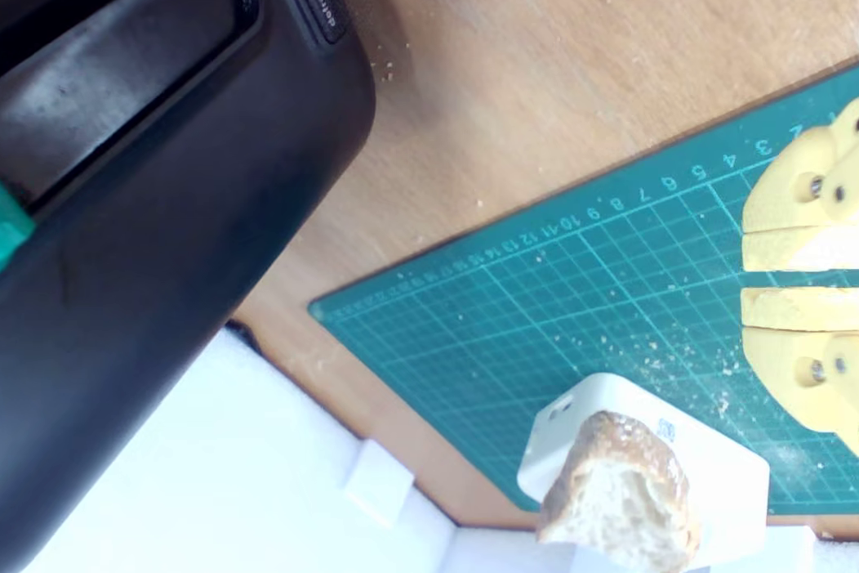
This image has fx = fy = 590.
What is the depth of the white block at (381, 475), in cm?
61.9
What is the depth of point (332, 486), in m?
0.633
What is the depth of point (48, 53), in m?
0.164
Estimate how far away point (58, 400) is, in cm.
16.6
